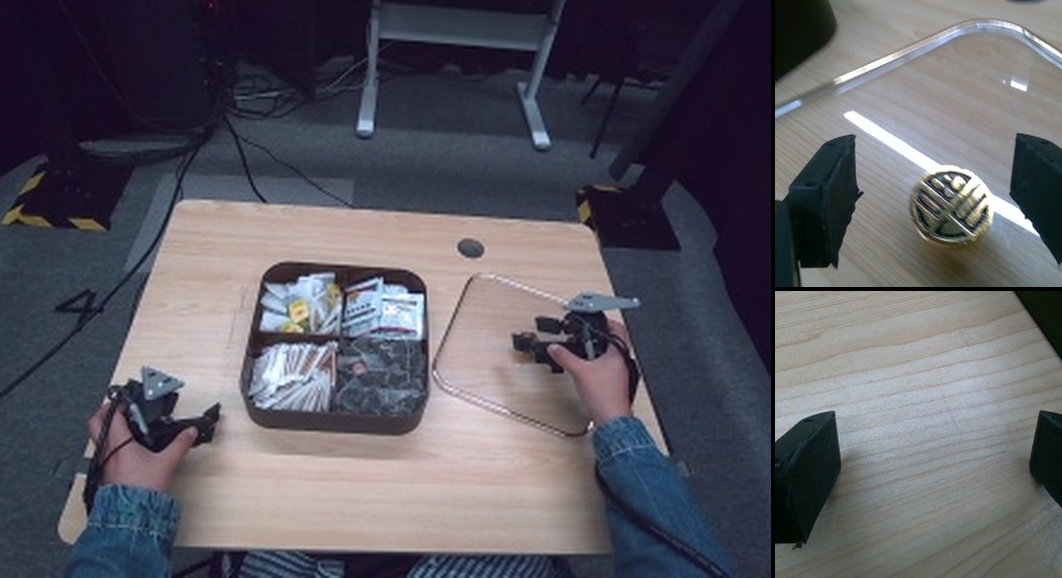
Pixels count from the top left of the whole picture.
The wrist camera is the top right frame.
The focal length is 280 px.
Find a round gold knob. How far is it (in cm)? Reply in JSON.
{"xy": [951, 204], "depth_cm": 10.9}
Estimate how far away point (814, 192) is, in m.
0.07
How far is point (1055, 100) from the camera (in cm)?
17.0
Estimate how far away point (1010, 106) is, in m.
0.17
